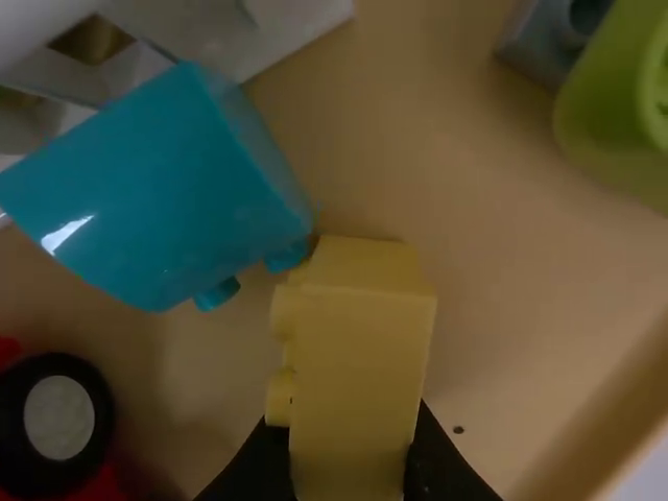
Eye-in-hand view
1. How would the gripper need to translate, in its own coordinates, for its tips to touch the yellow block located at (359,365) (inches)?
Go 0.1 inches right, 1.3 inches up and 0.9 inches back.
